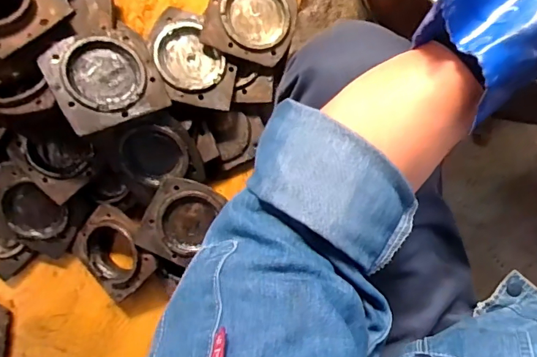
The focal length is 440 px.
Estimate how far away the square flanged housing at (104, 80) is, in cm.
75.1
